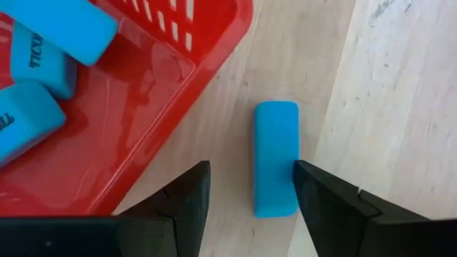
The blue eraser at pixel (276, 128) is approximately 2.0 cm in width.
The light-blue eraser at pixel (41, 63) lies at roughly 9.3 cm from the camera.
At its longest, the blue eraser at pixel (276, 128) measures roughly 5.3 cm.
